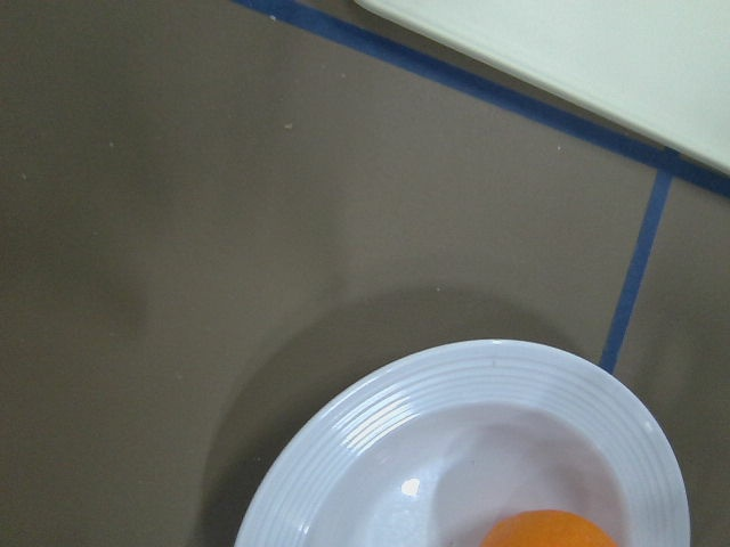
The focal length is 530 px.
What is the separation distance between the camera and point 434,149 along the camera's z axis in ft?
0.820

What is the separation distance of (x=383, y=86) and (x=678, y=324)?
20.3cm

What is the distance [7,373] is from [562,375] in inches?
9.39

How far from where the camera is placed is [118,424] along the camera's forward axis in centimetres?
23.1

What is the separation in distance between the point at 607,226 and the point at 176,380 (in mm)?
224

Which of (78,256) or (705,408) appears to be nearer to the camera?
(78,256)

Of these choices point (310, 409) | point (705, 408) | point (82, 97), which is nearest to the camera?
point (82, 97)

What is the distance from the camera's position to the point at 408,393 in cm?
22.3

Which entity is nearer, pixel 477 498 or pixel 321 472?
pixel 321 472

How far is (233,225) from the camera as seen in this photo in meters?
0.234

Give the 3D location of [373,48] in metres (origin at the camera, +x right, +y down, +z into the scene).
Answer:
(0.004, -0.103, 0.240)

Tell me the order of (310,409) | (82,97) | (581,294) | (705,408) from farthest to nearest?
(705,408) → (581,294) → (310,409) → (82,97)

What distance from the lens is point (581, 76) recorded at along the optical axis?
0.257 m

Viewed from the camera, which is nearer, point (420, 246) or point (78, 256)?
point (78, 256)

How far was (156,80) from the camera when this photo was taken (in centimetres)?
22.2

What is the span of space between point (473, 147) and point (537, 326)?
96 mm

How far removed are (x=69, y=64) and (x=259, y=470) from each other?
0.192 m

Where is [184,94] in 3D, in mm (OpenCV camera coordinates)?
(-77, -77, 225)

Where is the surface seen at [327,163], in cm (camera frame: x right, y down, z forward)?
(-1.7, -5.1, 24.0)

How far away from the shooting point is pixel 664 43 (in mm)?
267

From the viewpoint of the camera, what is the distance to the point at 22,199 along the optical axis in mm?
216

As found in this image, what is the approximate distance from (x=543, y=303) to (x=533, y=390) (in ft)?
0.170

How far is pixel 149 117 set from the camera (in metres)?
0.223
